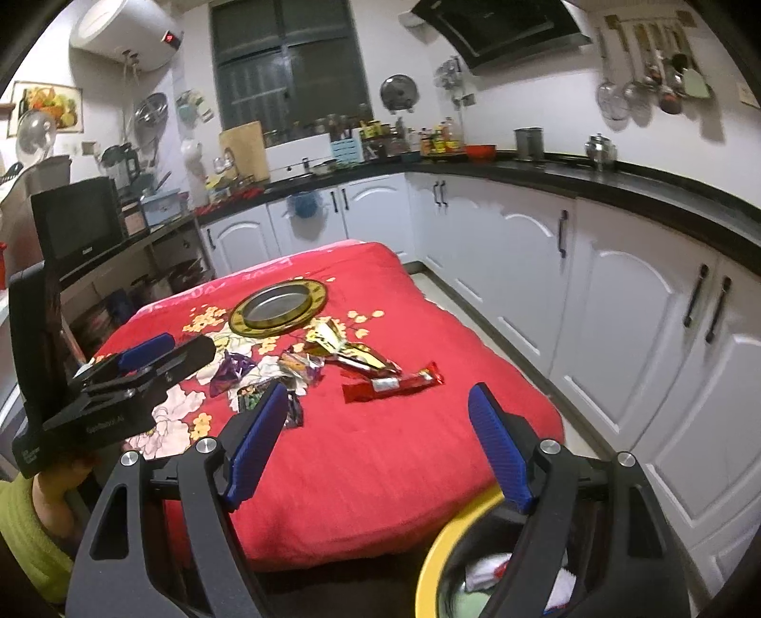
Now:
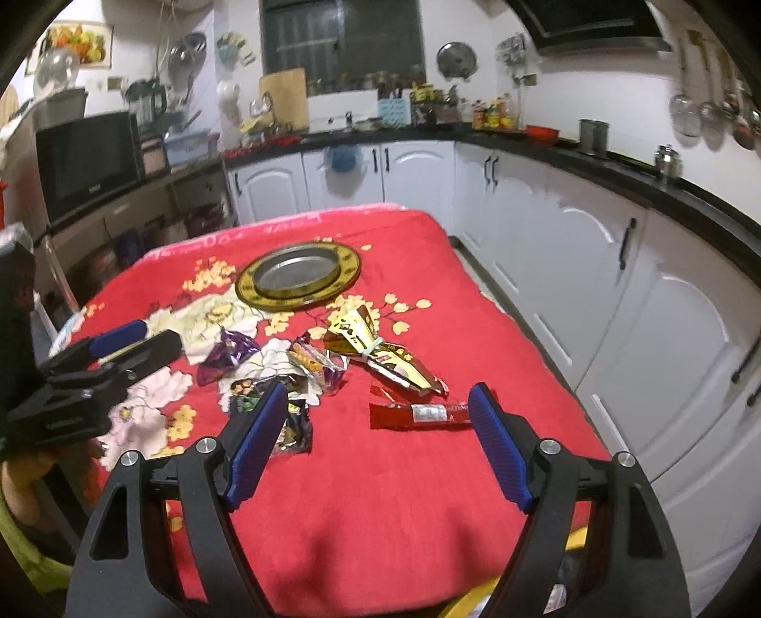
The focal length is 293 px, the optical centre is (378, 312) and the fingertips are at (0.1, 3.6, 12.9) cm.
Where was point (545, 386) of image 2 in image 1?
[481, 359]
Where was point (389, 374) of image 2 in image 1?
[354, 363]
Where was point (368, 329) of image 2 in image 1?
[336, 335]
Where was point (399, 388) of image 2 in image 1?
[362, 371]
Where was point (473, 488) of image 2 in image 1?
[425, 433]
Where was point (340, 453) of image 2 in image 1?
[324, 423]
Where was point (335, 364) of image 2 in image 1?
[314, 363]
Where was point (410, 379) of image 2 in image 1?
[369, 363]
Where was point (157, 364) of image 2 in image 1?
[192, 365]
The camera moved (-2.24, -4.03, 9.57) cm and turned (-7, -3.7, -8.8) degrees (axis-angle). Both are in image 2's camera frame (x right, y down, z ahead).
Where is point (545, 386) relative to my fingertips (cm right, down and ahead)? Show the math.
Same point in image 1: (481, 359)
Lens distortion: too large to triangulate
Depth: about 24.4 cm
Right of the camera: about 16.2 cm
Down from the camera: about 7.2 cm
From the fingertips = (right, down, depth) - fingertips = (16.2, 7.2, 24.4) - (0.1, 3.6, 12.9) = (16.1, 3.6, 11.5) cm
Is that point where the fingertips would close? no
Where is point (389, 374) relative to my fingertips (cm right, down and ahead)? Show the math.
Same point in image 1: (354, 363)
Lens distortion: small
Corrected for the turn = (354, 363) rotated by (7, 3.7, 8.8) degrees = (368, 324)
Shift in y = 324 - 374 = -50 px
Pixels from centre = 324 - 312 = 12 px
Depth = (focal length * move down - pixels from centre * move ahead) / shift = (293 * (-4.03) - 12 * 9.57) / (-50) = (-1180.79 - 114.84) / (-50) = -1295.63 / (-50) = 25.9 cm
Right of the camera: about 1.0 cm
Down from the camera: about 5.7 cm
From the fingertips = (right, down, depth) - fingertips = (1.0, 5.7, 25.9) - (0.1, 3.6, 12.9) = (0.9, 2.1, 13.0) cm
Is that point where the fingertips would close? no
